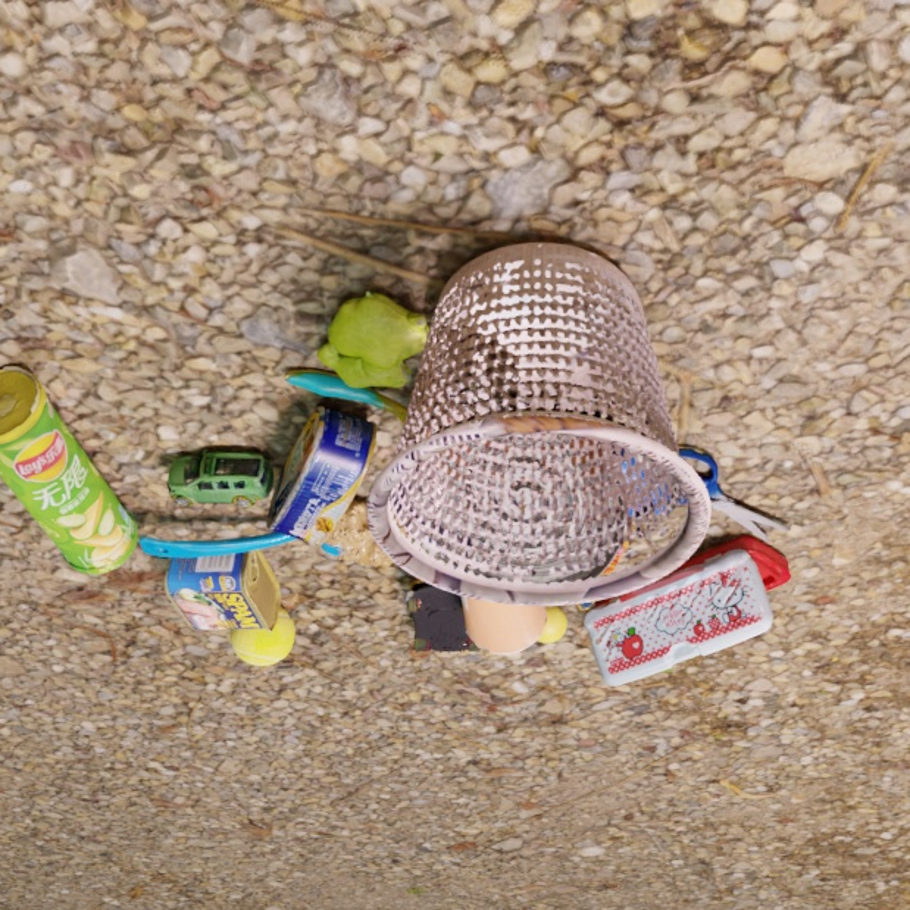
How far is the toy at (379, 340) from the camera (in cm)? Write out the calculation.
Edges: (392, 299), (351, 386)
True size ≈ 7.2 cm
Apparent size = √((392 − 351)² + (386 − 299)²) = 96 px
Focal length ≈ 1350 px
Distance from the camera = focal length × true size ÷ apparent size = 1350 × 7.2 ÷ 96 = 101.2 cm
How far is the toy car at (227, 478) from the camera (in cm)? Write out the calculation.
Edges: (168, 476), (274, 476)
True size ≈ 9.1 cm
Apparent size = 274 − 168 = 106 px
Distance from the camera = focal length × true size ÷ apparent size = 1350 × 9.1 ÷ 106 = 115.9 cm
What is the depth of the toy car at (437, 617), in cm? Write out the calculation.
Edges: (413, 646), (475, 646)
True size ≈ 6.3 cm
Apparent size = 475 − 413 = 62 px
Distance from the camera = focal length × true size ÷ apparent size = 1350 × 6.3 ÷ 62 = 137.2 cm
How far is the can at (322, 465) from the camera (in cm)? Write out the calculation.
Edges: (345, 411), (301, 539)
True size ≈ 11.2 cm
Apparent size = √((345 − 301)² + (539 − 411)²) = 135 px
Distance from the camera = focal length × true size ÷ apparent size = 1350 × 11.2 ÷ 135 = 112.0 cm
